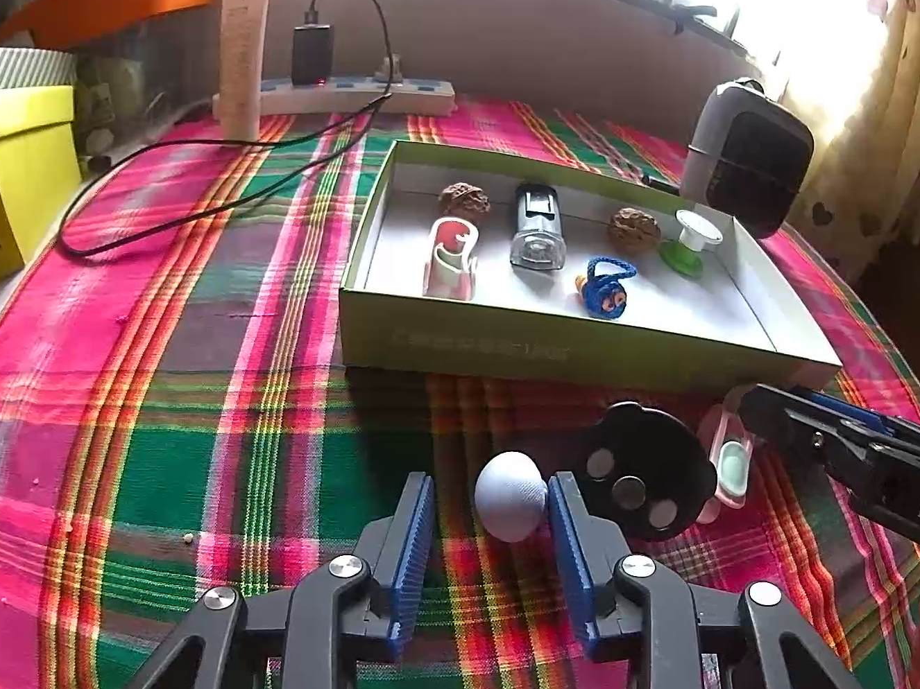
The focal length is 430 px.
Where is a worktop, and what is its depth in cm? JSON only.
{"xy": [178, 460], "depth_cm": 11.3}
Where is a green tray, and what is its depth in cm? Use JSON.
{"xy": [560, 349], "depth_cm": 14.8}
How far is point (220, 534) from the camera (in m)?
0.103
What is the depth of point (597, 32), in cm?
44.7
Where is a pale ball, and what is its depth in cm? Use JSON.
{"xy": [511, 505], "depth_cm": 10.8}
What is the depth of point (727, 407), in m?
0.162
